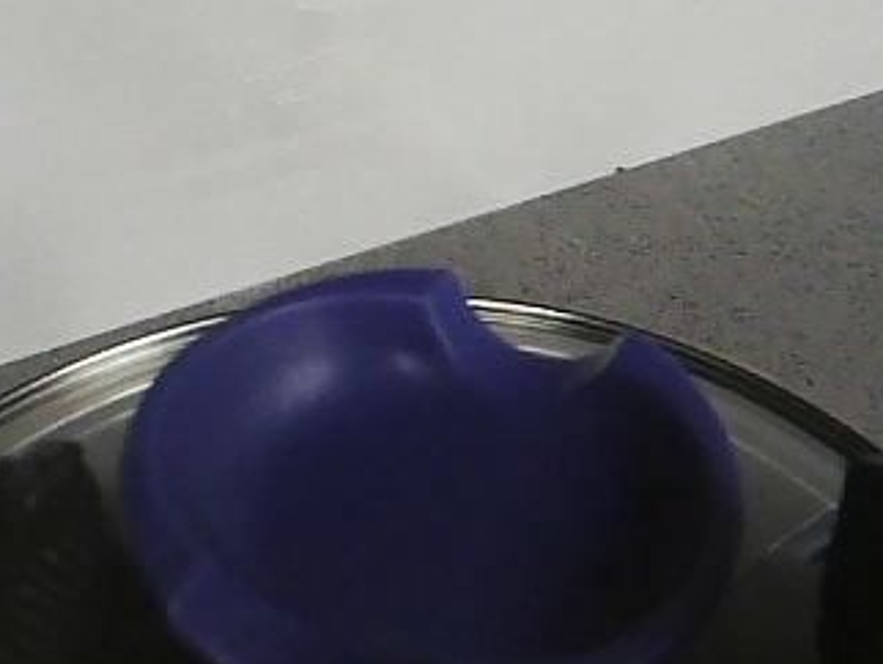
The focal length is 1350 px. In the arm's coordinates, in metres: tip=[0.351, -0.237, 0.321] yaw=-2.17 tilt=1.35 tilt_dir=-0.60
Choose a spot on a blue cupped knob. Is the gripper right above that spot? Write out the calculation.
Blue cupped knob: at (434, 500)
Spot straight below the gripper: (463, 646)
Offset right in the image ~ -0.003 m
Offset up in the image ~ 0.019 m
Image right, in the arm's axes = (cos(yaw), sin(yaw)) = (cos(-2.17), sin(-2.17)) = (-0.564, -0.826)
Image up, in the arm's axes = (-sin(yaw), cos(yaw)) = (0.826, -0.564)
Move = offset right * image right + offset up * image up = -0.003 * (-0.564, -0.826) + 0.019 * (0.826, -0.564) = (0.017, -0.008) m
Target = tip + move = (0.351, -0.237) + (0.017, -0.008) = (0.368, -0.245) m
Length of the move = sqrt(0.017**2 + (-0.008)**2) = 0.019 m
Lined up (within 0.02 m)? 0.019 < 0.02, so yes
